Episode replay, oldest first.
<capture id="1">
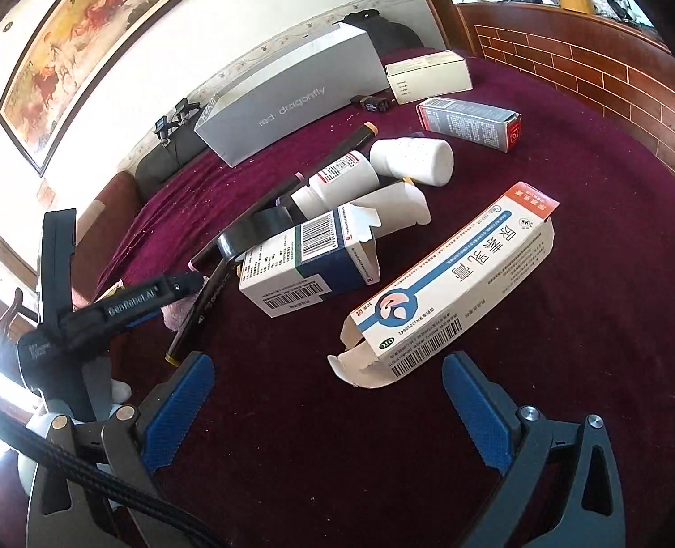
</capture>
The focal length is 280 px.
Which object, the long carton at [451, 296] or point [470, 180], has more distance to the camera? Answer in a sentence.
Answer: It's point [470, 180].
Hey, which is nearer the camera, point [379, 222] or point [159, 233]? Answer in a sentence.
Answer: The closer one is point [379, 222].
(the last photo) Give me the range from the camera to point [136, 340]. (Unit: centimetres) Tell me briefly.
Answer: Around 25.0 cm.
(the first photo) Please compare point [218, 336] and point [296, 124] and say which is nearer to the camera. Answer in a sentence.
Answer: Point [218, 336] is closer to the camera.
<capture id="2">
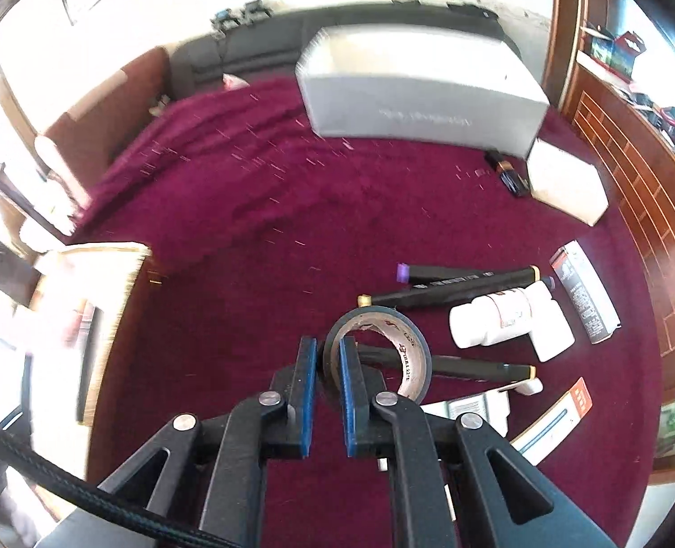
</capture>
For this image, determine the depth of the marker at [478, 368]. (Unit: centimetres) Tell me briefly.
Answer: Depth: 16.7 cm.
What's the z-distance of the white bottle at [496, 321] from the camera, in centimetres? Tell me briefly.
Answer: Roughly 16.3 cm from the viewpoint.
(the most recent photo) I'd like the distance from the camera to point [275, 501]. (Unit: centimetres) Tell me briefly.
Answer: Roughly 14.2 cm.
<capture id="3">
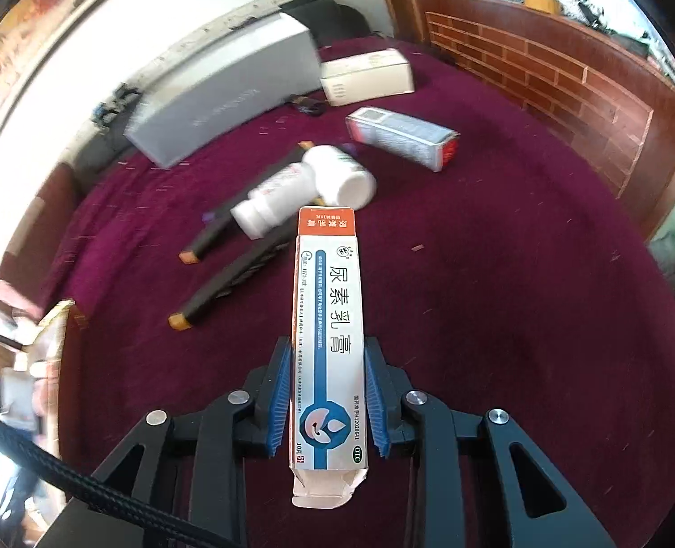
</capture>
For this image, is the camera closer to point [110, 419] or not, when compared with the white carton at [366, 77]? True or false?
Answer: true
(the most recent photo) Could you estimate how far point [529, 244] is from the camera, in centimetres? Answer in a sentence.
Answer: The camera is 15.1 cm from point [529, 244].
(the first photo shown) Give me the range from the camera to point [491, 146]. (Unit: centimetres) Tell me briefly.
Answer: About 17.8 cm.
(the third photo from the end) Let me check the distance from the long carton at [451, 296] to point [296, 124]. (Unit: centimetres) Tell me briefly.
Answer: Roughly 35.9 cm in a straight line.
